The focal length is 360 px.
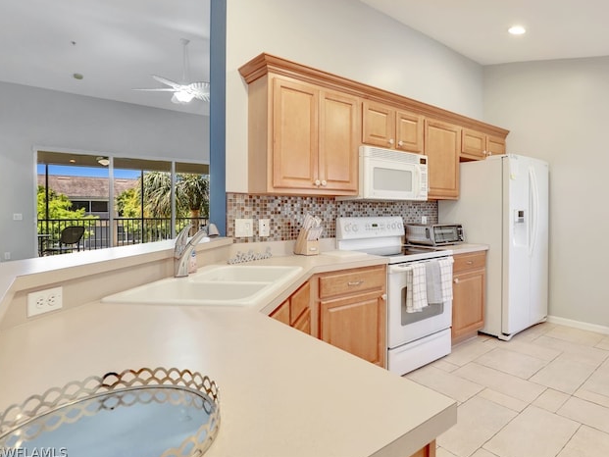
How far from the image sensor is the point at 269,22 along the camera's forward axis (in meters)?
2.60

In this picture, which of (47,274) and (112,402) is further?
(47,274)

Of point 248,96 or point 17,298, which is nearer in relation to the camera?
point 17,298

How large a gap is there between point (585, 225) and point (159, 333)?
4253 millimetres

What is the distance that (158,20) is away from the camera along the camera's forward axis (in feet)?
12.4

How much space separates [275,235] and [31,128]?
18.2 feet

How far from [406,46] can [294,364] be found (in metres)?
3.62

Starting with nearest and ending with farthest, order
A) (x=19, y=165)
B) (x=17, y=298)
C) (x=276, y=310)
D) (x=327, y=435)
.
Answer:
1. (x=327, y=435)
2. (x=17, y=298)
3. (x=276, y=310)
4. (x=19, y=165)

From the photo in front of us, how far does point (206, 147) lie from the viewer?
25.1ft

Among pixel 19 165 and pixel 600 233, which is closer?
pixel 600 233

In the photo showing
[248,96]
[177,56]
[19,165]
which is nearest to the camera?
[248,96]

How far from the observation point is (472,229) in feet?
11.8

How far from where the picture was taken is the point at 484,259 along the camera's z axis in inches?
135

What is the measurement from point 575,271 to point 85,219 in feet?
24.2

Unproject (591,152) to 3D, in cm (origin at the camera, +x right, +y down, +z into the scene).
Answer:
(292, -77, 362)

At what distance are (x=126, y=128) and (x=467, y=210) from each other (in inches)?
240

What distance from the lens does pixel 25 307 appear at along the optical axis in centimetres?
107

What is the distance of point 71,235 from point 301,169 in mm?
5613

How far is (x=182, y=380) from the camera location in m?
0.63

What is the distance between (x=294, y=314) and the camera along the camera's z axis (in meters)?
1.81

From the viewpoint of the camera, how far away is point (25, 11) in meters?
3.61

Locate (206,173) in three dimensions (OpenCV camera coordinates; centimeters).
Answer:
(-219, -124, 795)

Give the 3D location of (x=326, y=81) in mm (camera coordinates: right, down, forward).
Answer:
(150, -1021, 2474)
